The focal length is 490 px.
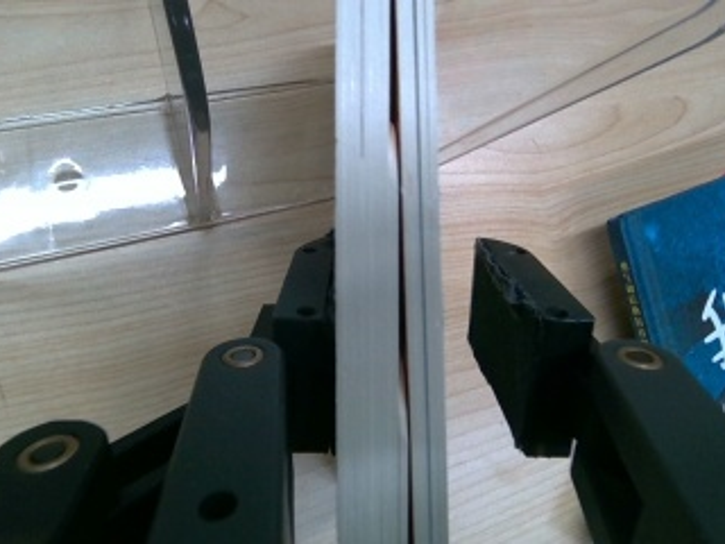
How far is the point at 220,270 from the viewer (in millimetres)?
180

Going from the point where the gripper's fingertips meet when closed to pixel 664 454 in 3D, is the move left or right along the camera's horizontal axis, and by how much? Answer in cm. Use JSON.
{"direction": "right", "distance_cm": 2.4}

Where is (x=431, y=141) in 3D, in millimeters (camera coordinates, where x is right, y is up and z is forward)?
(11, 21, 79)

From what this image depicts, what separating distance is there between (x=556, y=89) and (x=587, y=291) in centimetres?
9.3

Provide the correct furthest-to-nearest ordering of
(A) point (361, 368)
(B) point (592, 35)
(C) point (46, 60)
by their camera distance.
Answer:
(B) point (592, 35) → (C) point (46, 60) → (A) point (361, 368)

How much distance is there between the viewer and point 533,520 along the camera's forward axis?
21.6cm

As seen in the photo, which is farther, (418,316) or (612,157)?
(612,157)

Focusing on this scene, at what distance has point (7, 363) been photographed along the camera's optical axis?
0.16 meters

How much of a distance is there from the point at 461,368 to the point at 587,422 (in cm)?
13.2

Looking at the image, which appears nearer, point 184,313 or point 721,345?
point 184,313

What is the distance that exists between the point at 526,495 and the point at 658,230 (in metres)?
0.13

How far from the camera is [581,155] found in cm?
22.7

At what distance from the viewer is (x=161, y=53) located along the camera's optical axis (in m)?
0.18

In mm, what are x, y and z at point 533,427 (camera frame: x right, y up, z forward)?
(28, -26, 82)

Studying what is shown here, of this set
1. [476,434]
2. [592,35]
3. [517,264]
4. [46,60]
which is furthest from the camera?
[592,35]

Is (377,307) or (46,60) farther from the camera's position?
(46,60)

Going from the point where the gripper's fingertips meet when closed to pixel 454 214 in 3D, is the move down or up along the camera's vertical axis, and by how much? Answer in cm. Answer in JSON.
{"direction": "up", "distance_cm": 2.6}

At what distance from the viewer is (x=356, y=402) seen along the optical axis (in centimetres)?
7.3

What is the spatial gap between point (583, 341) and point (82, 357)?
159 millimetres

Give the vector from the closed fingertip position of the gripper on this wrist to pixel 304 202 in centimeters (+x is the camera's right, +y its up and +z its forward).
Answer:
(-3.1, 2.8, 7.8)

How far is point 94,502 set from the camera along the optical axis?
0.180ft

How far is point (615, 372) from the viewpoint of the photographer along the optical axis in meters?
0.07

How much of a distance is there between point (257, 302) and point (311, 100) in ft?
0.26

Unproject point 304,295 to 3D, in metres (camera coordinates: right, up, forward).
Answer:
(-0.010, -0.004, 0.086)

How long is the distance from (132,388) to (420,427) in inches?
5.17

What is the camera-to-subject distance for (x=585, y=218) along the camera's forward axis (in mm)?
227

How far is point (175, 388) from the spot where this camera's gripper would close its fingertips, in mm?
106
